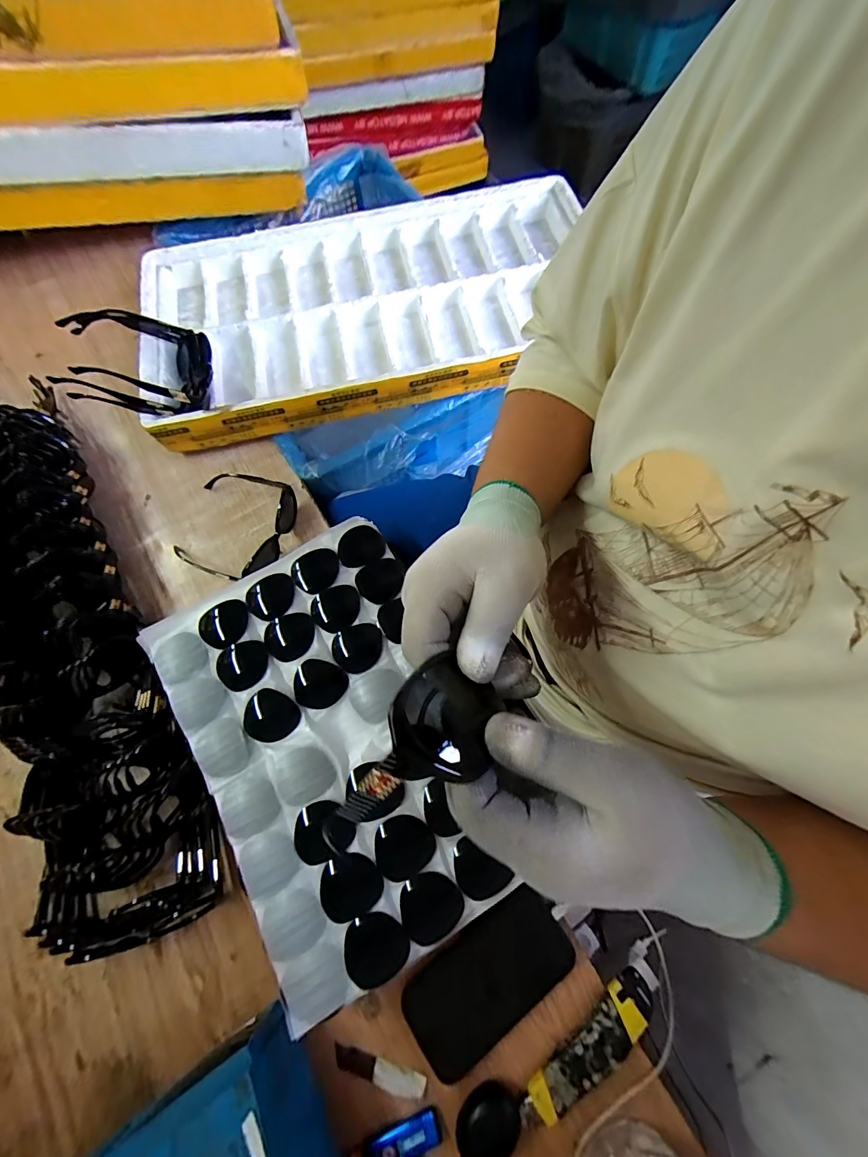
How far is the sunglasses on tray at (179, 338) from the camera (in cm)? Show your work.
Edges: (55, 324), (212, 361)
Real size across the line of sight: about 22.0 cm
Size in the image = sqrt((212 - 55)^2 + (361 - 324)^2) = 161 px
Focal length: about 400 px
Distance from the camera = focal length * real size / size in the image = 400 * 22.0 / 161 = 54.7 cm
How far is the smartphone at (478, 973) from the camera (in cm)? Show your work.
Edges: (417, 1044), (551, 913)
Real size across the line of sight: about 18.3 cm
Size in the image = sqrt((551 - 417)^2 + (1044 - 913)^2) = 187 px
Distance from the camera = focal length * real size / size in the image = 400 * 18.3 / 187 = 39.1 cm
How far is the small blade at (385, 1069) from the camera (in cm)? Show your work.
Edges: (334, 1055), (426, 1092)
Real size across the line of sight: about 9.3 cm
Size in the image = sqrt((426 - 334)^2 + (1092 - 1055)^2) = 99 px
Distance from the camera = focal length * real size / size in the image = 400 * 9.3 / 99 = 37.6 cm
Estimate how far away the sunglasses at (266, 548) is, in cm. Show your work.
Edges: (264, 477), (214, 576)
Real size across the line of sight: about 15.0 cm
Size in the image = sqrt((264 - 214)^2 + (576 - 477)^2) = 111 px
Distance from the camera = focal length * real size / size in the image = 400 * 15.0 / 111 = 54.1 cm
